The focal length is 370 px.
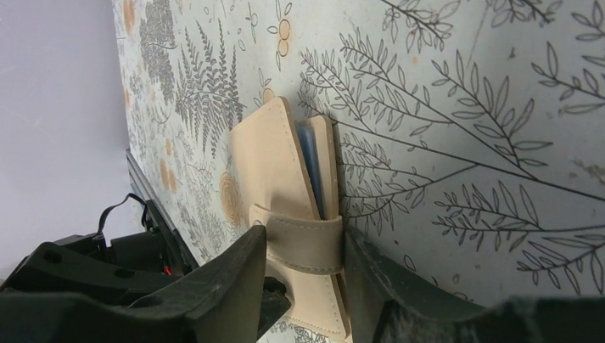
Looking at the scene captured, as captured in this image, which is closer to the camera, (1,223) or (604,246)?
(604,246)

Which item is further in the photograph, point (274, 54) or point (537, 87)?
point (274, 54)

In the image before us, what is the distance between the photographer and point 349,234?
0.433ft

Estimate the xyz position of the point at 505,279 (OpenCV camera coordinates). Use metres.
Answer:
(0.055, 0.029, 0.097)

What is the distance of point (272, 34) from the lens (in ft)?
0.595

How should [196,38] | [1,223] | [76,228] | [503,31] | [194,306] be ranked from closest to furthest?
[194,306] → [503,31] → [196,38] → [1,223] → [76,228]

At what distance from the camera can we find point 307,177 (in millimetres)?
150

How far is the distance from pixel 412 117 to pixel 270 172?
0.238 ft

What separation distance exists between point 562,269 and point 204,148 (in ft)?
0.848

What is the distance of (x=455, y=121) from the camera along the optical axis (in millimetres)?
104

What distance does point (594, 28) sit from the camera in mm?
74

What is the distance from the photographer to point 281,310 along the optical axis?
0.572 feet

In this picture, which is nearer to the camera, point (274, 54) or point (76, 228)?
point (274, 54)

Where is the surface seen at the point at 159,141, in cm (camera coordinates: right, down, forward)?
(-17.0, -3.6, 43.9)

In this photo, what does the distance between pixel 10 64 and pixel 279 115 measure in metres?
0.627

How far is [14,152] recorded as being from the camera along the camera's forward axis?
2.030ft

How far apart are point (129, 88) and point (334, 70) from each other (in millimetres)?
505

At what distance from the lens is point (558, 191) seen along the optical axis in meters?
0.083

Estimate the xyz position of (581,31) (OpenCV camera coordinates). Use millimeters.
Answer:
(58, -29, 76)

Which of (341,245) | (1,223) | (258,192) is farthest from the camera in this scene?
(1,223)

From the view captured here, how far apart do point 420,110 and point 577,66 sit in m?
0.042

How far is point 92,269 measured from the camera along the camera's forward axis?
178 mm
